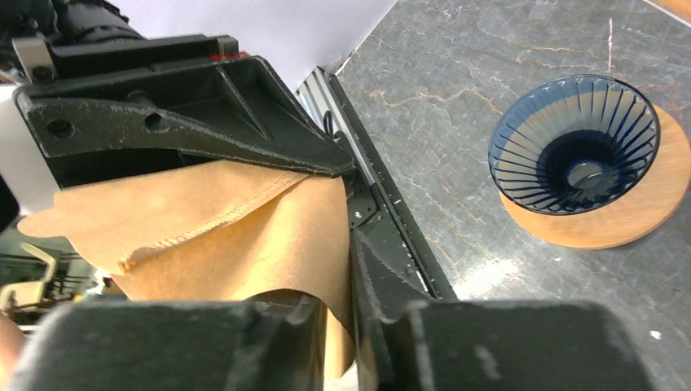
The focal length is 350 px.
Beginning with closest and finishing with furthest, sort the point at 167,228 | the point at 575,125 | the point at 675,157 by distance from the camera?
1. the point at 167,228
2. the point at 675,157
3. the point at 575,125

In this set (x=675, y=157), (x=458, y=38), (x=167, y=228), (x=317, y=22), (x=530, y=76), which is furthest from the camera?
(x=317, y=22)

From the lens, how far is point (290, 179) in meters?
0.139

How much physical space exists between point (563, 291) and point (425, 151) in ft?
0.857

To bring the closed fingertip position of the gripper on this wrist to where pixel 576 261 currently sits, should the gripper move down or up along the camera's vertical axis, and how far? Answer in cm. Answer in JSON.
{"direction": "down", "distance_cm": 5.1}

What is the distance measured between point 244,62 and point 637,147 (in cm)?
23.3

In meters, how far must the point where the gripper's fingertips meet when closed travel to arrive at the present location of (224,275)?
0.050

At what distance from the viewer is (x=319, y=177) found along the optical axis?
5.58 inches

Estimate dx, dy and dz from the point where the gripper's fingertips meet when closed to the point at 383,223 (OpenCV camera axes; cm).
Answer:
(6.4, 2.5, 40.6)

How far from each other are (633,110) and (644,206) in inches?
2.54

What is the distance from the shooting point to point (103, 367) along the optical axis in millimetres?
31

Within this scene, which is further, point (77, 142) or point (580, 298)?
point (580, 298)

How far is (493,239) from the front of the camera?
433mm

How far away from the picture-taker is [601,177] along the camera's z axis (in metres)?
0.262

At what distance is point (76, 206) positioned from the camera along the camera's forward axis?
12.4cm

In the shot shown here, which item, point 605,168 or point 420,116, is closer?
point 605,168

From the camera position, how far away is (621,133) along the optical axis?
23.6 centimetres

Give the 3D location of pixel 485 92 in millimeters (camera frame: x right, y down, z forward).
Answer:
(198, -146, 490)

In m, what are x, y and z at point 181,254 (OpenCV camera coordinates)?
(-0.056, 0.020, 0.120)

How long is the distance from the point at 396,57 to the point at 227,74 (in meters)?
0.520

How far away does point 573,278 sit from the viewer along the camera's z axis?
0.365m

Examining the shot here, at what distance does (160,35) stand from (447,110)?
53.3 centimetres

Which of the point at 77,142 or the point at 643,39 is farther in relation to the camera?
the point at 643,39

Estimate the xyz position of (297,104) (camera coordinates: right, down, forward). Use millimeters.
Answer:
(-22, -44, 168)

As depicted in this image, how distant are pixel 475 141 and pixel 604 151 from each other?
0.754ft

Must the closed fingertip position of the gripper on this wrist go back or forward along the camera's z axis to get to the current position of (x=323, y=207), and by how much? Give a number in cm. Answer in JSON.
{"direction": "back", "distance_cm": 2.5}

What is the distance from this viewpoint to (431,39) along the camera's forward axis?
582 millimetres
